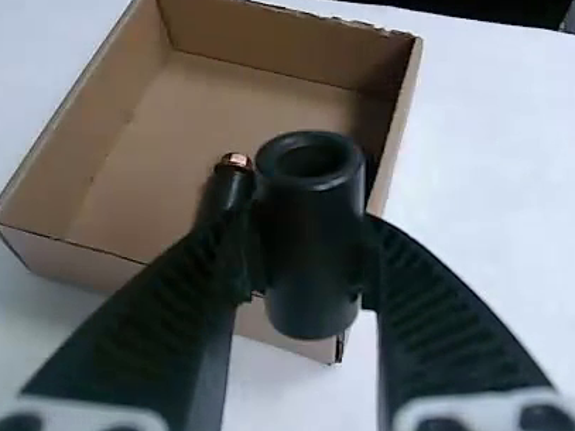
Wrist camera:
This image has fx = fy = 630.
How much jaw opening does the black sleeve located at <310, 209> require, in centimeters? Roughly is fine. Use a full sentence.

Measured across, the black sleeve located at <310, 209> comes to 2 cm.

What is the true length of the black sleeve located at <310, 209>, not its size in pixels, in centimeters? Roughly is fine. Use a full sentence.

The physical length of the black sleeve located at <310, 209> comes to roughly 4 cm.

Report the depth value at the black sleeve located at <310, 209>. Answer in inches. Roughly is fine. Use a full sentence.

The distance from the camera to the black sleeve located at <310, 209> is 5 in.

